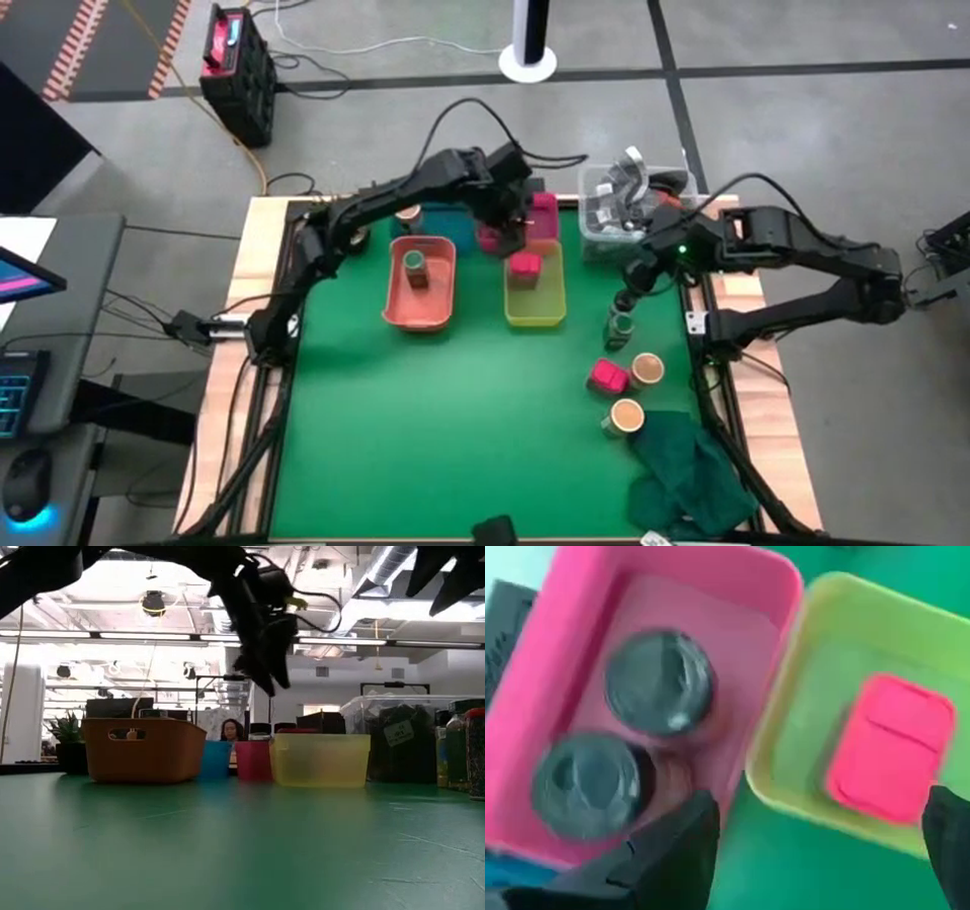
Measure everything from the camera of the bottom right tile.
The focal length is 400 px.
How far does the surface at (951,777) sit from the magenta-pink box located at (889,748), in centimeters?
~10.8 centimeters
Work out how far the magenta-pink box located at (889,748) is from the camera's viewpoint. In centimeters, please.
~17.8 centimeters
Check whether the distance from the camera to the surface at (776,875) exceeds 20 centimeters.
yes
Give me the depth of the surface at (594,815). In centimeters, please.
~16.4 centimeters
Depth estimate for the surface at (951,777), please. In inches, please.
~9.9 inches
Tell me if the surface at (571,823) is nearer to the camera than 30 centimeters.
yes
